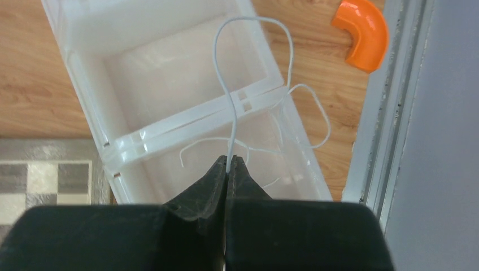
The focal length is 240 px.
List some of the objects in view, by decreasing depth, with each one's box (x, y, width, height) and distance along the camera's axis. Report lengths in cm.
- white plastic bin: [42, 0, 289, 203], 26.6 cm
- orange plastic pipe elbow: [332, 0, 57, 73], 25.4 cm
- checkered board: [0, 160, 92, 84], 23.9 cm

